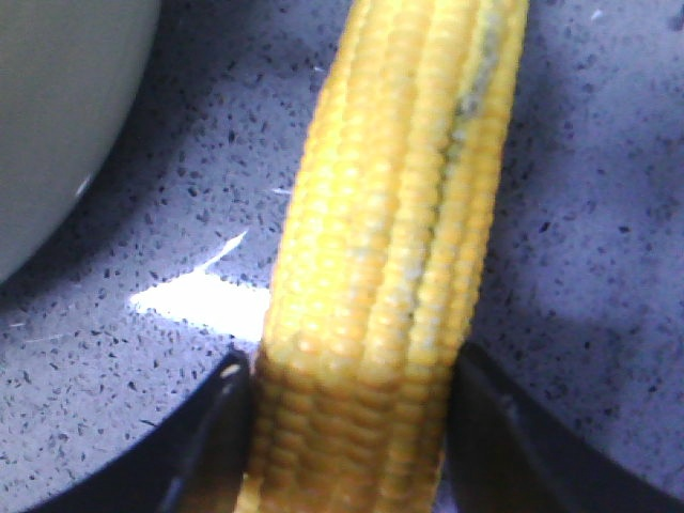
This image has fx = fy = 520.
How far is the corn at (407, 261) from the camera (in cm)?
10.4
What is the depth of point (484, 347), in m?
0.142
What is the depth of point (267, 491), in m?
0.098
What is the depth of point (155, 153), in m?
0.155
